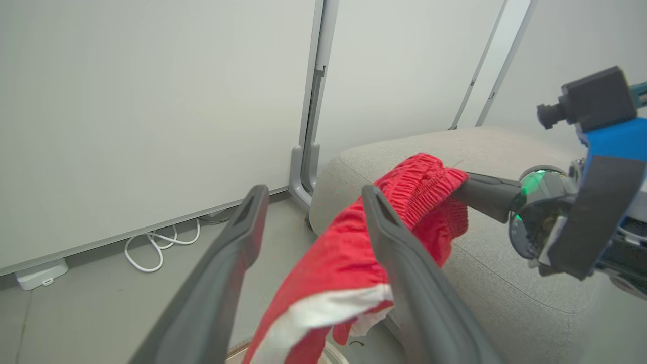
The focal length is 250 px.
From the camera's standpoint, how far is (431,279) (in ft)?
0.198

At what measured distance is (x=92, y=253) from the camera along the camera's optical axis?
0.649 m

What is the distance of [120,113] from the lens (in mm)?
504

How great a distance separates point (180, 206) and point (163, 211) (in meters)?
0.044

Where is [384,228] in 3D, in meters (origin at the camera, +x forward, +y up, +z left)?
(0.076, -0.017, -0.019)

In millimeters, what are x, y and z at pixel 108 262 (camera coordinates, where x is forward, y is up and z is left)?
(633, -234, 565)

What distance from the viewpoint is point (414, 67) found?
1010 millimetres

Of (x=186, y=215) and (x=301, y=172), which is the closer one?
(x=186, y=215)

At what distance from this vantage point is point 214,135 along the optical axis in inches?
25.75

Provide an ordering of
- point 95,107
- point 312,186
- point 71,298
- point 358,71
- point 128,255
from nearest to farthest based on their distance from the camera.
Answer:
point 95,107
point 71,298
point 128,255
point 358,71
point 312,186

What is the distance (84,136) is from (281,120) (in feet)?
1.520

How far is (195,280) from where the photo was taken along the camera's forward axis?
0.064m

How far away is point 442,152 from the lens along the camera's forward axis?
0.638 metres

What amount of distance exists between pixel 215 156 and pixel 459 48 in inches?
45.93

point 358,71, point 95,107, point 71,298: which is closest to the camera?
point 95,107

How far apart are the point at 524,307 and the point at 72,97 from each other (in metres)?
0.821

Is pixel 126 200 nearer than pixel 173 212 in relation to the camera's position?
Yes

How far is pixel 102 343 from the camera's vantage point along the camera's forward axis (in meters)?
0.476

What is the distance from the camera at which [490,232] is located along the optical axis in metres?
0.395

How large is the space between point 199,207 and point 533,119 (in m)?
1.429

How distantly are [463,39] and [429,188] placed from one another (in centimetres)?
126.9

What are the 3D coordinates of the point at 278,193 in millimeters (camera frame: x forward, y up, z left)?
(999, -79, 177)
